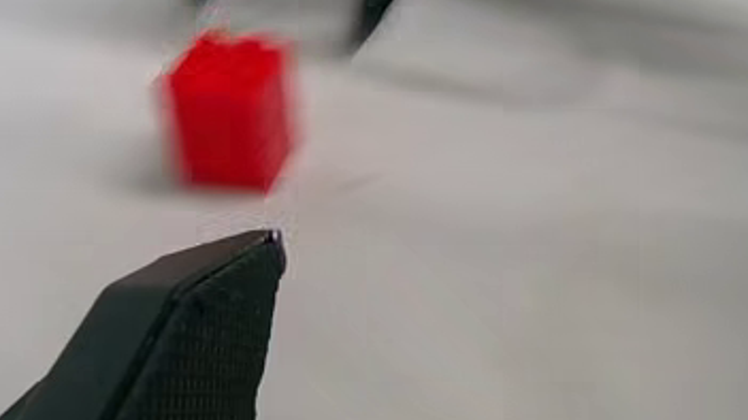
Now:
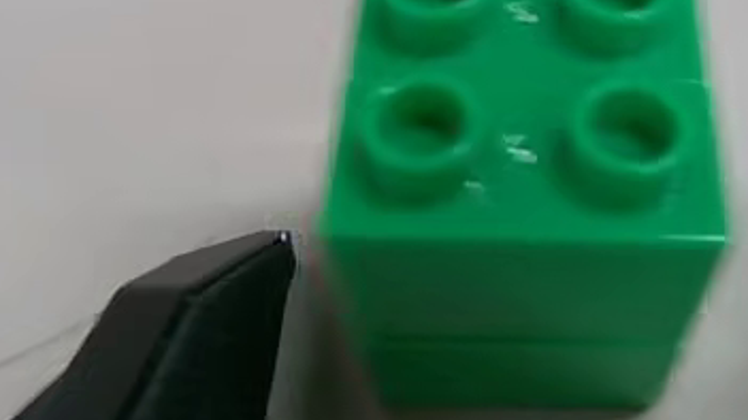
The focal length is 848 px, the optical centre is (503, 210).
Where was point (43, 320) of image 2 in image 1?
out of view
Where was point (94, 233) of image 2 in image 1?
out of view
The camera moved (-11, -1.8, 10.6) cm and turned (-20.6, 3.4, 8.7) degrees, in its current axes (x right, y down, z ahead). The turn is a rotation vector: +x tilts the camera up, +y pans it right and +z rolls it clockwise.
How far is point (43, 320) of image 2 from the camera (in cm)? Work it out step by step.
Same point in image 1: out of view, so can't triangulate
Estimated depth ≈ 9.4 cm
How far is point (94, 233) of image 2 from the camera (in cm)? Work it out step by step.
Same point in image 1: out of view, so can't triangulate
Estimated depth ≈ 9.9 cm
